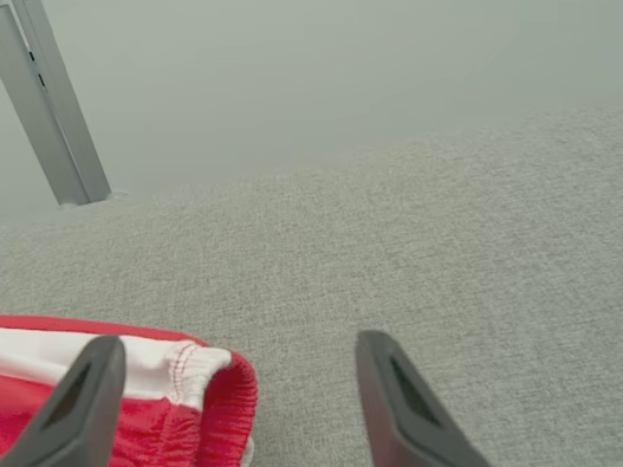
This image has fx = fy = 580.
Query: From the camera, how far is pixel 95,45?
1: 62.7 cm 2: 94.2 cm
Result: 1
Query: I'd like to know how much farther pixel 229,130 is than pixel 329,391 from where the camera is.
1: 48.4 cm 2: 30.0 cm 3: 78.0 cm
Result: 1
Query: From the camera's point of view, how much farther is pixel 542,26 than pixel 564,454?
1: 83.0 cm 2: 49.8 cm
Result: 2
Query: Pixel 200,116 — depth?
1: 45.0 cm 2: 67.9 cm 3: 102.6 cm
Result: 2
Query: What's the z-distance of pixel 11,86 from the camera?
1: 37.8 cm 2: 107.2 cm 3: 22.4 cm 4: 63.6 cm
Result: 4
